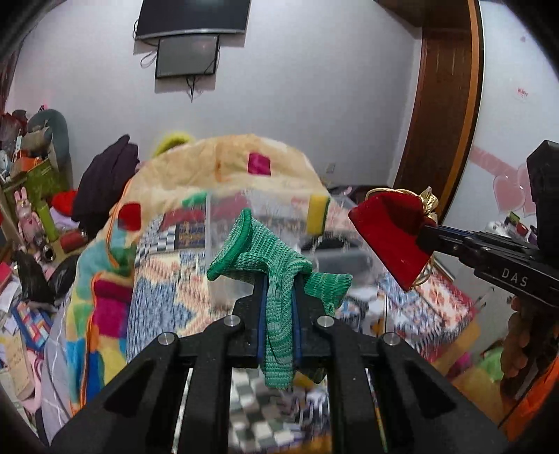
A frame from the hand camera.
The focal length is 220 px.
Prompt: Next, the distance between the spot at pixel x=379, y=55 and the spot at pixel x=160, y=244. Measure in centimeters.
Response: 216.9 cm.

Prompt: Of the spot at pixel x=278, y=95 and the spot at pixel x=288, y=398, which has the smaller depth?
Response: The spot at pixel x=288, y=398.

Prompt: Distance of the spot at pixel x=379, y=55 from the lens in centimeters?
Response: 132.5 cm.

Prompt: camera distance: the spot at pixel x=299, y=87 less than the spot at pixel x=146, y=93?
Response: No.

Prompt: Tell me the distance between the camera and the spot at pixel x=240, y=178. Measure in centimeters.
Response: 66.5 cm.

